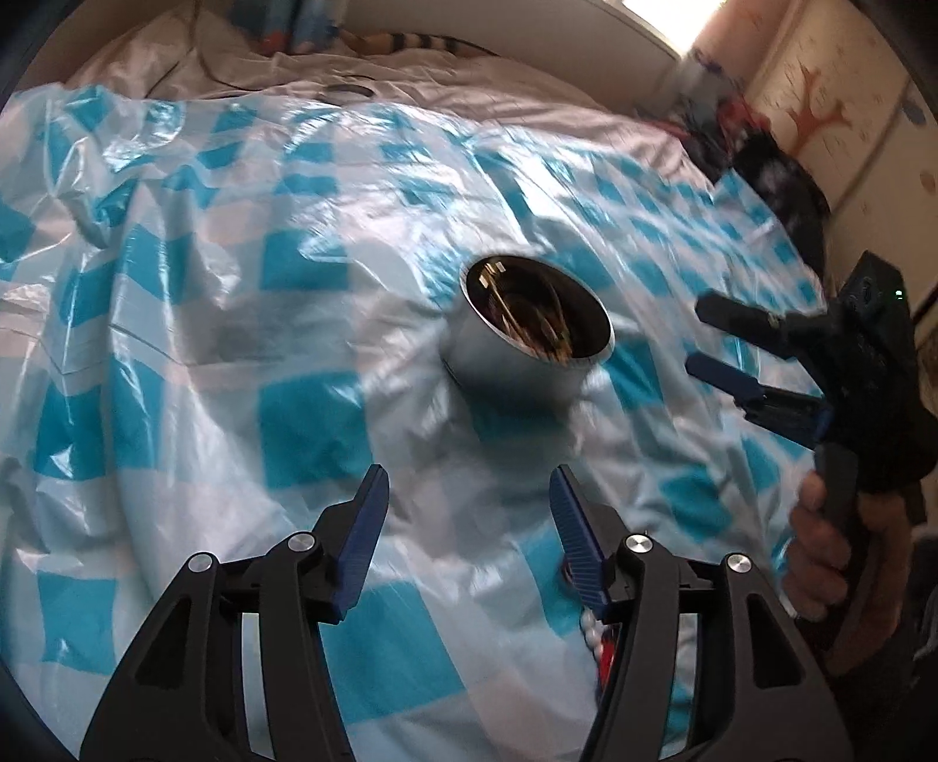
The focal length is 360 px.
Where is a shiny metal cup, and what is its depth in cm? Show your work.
Position in the image: (498, 376)
Endpoints: (451, 312), (608, 358)
Apparent size = √((608 − 451)² + (358 − 312)²) = 164 px
Real size ≈ 8.9 cm
Depth = focal length × real size / apparent size = 360 × 8.9 / 164 = 19.5 cm
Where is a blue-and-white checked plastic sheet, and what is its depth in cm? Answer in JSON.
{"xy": [304, 422], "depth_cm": 16.3}
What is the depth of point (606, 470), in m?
0.20
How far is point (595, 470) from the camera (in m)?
0.20
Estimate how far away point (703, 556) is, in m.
0.17
